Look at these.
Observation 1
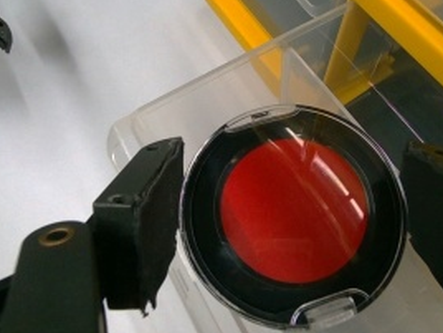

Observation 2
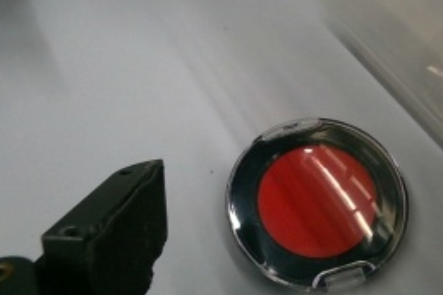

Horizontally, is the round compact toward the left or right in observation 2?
Right
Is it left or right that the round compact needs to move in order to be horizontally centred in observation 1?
Left
